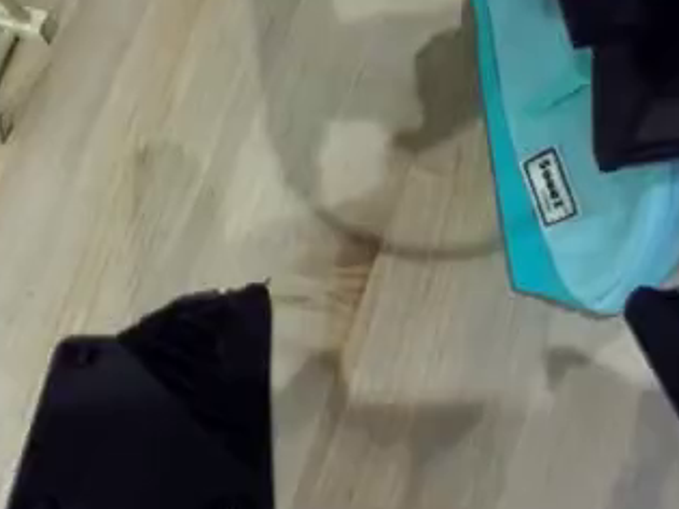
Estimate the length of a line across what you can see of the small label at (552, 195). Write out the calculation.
True size ≈ 3.1 cm
Endpoints: (539, 154), (560, 220)
Size in pixels = sqrt((560 - 539)^2 + (220 - 154)^2) = 69 px
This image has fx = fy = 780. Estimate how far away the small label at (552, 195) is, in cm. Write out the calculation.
Depth = focal length * true size / size in pixels = 780 * 3.1 / 69 = 35.0 cm
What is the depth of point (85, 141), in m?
0.46
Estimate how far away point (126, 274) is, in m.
0.43
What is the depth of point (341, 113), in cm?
42.9
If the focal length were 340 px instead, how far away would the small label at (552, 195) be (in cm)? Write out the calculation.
Depth = focal length * true size / size in pixels = 340 * 3.1 / 69 = 15.3 cm
